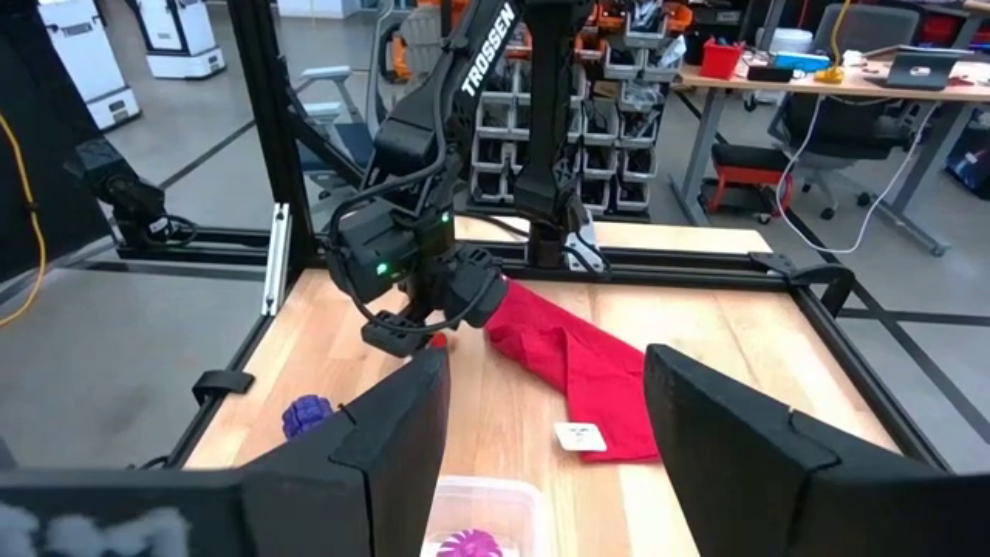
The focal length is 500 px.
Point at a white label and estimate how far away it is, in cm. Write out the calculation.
Position in the image: (579, 435)
Edges: (557, 437), (602, 437)
Size in the image = 602 - 557 = 45 px
Actual size ≈ 4.8 cm
Depth = focal length * actual size / size in the image = 500 * 4.8 / 45 = 53.3 cm
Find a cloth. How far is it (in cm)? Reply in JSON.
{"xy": [582, 361], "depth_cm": 58.0}
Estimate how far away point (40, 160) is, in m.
1.957
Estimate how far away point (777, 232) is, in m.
2.579
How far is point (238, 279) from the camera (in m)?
2.065
